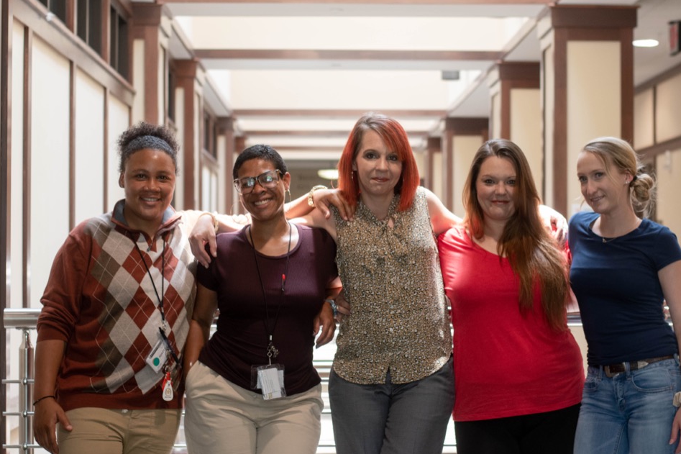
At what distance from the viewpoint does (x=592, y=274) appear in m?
2.27

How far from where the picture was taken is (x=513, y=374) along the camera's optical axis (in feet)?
7.44

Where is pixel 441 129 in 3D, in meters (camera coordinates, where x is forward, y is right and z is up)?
(15.35, 1.96, 1.88)

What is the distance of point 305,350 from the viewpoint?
91.8 inches

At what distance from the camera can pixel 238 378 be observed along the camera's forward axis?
2.26 m

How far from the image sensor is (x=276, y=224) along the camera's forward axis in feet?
7.84

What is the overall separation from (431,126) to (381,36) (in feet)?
20.1

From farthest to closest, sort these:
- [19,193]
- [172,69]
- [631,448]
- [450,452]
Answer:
[172,69] → [450,452] → [19,193] → [631,448]

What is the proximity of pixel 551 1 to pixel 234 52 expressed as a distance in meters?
4.24

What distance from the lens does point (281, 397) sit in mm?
2262

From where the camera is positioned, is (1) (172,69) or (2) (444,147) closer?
(1) (172,69)

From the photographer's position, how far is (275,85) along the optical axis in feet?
46.4

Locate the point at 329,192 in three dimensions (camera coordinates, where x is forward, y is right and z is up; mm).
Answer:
(2420, -33, 105)

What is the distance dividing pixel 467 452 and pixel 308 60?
858 centimetres

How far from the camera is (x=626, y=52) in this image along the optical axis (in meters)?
7.44

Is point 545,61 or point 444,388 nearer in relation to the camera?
point 444,388

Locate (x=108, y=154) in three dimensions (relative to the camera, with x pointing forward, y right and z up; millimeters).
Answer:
(6699, -1952, 610)

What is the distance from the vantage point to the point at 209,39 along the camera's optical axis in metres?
10.0

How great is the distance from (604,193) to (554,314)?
38 cm

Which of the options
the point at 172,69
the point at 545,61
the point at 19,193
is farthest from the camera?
the point at 172,69

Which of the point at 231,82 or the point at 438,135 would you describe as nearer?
the point at 231,82

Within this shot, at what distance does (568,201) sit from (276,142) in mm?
12332

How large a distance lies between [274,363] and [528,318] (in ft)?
2.46
